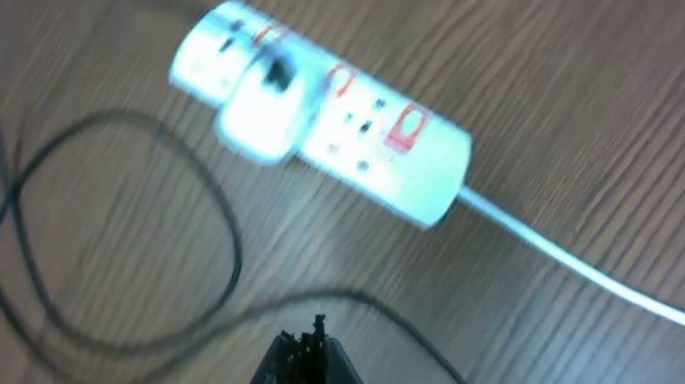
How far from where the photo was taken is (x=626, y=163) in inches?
11.58

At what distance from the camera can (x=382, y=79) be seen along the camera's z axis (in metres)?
0.30

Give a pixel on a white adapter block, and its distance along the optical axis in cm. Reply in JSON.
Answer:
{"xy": [261, 104], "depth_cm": 25.0}

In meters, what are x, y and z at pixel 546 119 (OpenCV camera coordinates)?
(0.137, -0.049, 0.297)

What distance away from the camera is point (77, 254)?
313 millimetres

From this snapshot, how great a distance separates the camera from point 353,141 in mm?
277

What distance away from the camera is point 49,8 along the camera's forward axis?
0.32 m

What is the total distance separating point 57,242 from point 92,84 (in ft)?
0.41

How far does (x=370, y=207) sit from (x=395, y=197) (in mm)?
29

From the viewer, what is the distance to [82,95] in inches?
12.38

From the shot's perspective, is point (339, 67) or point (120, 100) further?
point (120, 100)

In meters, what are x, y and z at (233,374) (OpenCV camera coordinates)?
(-0.080, 0.134, 0.306)

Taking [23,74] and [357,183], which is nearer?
[357,183]

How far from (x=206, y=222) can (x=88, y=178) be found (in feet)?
0.33

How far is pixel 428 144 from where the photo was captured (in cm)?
27.5

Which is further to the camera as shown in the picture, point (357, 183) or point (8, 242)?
point (8, 242)

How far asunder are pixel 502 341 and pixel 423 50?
0.681 feet

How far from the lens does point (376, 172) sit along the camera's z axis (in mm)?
277

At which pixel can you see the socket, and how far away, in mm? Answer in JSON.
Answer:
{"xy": [333, 119], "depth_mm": 276}
